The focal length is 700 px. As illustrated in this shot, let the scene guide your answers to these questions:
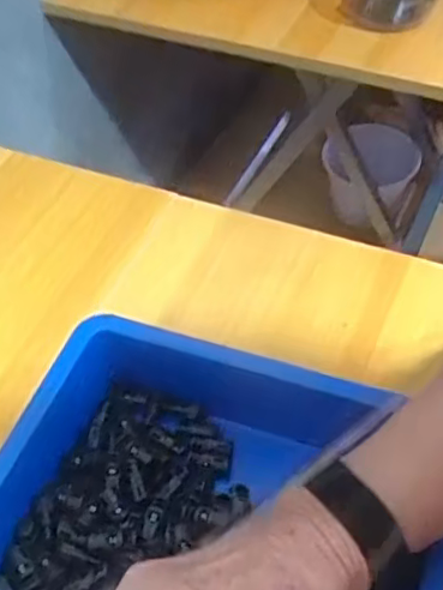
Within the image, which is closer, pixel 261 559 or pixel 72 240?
pixel 261 559

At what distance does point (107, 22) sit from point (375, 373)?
589mm

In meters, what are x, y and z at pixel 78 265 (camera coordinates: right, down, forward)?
(-0.123, -0.024, 0.613)

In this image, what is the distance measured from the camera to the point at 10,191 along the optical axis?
64.3 centimetres

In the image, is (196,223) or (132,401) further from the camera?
(196,223)

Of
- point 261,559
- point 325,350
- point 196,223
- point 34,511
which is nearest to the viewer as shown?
point 261,559

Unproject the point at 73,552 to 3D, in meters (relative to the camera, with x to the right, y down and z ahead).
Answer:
(-0.084, 0.147, 0.393)

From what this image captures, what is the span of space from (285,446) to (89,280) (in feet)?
0.795

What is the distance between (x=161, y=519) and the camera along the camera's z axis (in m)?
0.409

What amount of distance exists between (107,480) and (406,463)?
18.9cm

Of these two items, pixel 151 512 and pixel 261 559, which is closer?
pixel 261 559

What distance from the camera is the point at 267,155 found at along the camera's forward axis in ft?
4.473

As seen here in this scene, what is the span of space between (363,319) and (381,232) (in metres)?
0.786

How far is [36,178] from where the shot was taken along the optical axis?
25.39 inches

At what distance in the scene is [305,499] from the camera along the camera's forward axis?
0.315 m

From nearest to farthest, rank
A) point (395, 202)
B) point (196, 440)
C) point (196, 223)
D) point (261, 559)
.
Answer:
1. point (261, 559)
2. point (196, 440)
3. point (196, 223)
4. point (395, 202)

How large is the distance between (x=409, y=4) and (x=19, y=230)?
0.470 m

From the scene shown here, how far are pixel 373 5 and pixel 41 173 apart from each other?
40.1 cm

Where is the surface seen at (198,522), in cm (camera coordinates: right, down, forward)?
(-1.3, 13.4, 40.5)

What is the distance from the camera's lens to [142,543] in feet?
1.299

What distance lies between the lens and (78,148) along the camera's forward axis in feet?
3.441

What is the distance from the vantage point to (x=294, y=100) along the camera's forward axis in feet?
4.447

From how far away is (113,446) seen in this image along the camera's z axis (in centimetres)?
43.9
